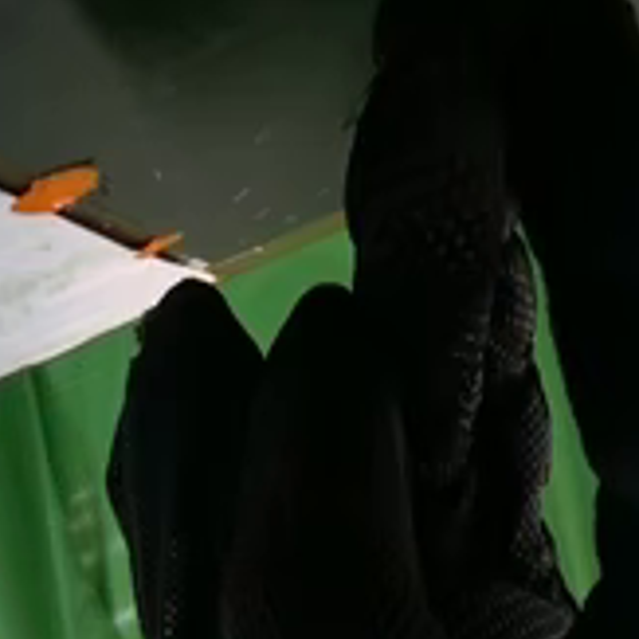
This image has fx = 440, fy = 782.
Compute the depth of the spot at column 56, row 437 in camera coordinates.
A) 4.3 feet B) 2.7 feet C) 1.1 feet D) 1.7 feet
A) 4.3 feet

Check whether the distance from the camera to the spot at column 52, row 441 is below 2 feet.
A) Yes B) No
B) No

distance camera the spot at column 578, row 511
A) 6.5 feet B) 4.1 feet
B) 4.1 feet

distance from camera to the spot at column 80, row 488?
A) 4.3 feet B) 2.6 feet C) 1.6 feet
A) 4.3 feet

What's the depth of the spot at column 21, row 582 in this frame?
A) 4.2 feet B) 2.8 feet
A) 4.2 feet

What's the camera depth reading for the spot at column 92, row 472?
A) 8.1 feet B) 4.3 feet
B) 4.3 feet

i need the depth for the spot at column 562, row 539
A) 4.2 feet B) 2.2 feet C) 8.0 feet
A) 4.2 feet

